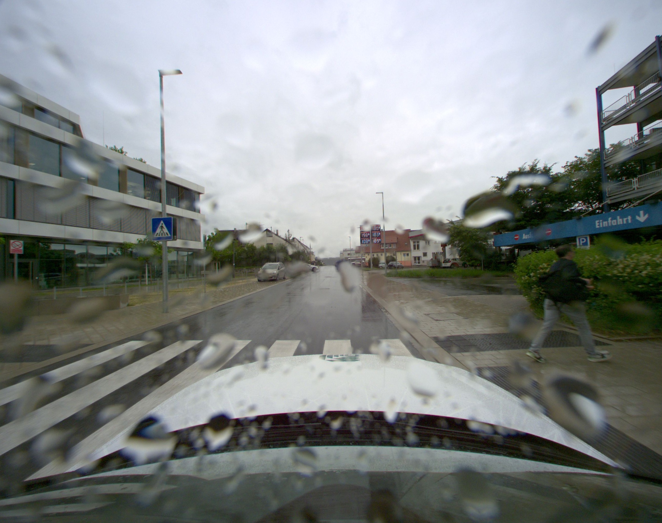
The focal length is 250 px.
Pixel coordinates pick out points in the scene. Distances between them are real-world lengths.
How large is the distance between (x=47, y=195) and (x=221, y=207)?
24330mm

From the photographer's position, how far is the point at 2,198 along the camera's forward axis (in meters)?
18.6

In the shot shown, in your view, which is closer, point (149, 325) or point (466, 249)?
point (149, 325)

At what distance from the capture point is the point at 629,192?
60.3 ft

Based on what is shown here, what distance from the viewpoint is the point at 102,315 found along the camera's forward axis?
8564 mm

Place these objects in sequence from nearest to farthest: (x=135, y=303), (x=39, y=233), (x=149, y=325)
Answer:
(x=149, y=325) < (x=135, y=303) < (x=39, y=233)

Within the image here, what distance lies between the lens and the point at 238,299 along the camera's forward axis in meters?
10.8

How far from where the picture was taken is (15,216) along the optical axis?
19.3 metres

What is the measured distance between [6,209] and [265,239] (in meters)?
41.0

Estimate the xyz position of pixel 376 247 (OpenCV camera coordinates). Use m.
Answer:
(10.70, -3.19, 65.63)

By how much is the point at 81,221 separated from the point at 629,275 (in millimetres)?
35189

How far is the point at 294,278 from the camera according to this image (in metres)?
23.5

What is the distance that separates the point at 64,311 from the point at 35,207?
67.9ft

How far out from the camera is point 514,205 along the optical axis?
74.9ft

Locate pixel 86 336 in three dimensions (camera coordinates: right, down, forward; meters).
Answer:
(-5.36, 1.62, 5.32)

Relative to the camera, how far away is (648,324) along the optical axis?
4.60 metres

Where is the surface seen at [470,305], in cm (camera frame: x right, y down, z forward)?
(414, 137, 758)

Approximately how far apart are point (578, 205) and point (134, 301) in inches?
1296

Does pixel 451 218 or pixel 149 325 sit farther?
pixel 451 218

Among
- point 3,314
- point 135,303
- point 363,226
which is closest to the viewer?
point 3,314

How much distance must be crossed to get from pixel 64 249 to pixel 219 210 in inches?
980

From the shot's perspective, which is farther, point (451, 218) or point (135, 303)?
point (451, 218)

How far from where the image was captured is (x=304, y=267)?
45.4m
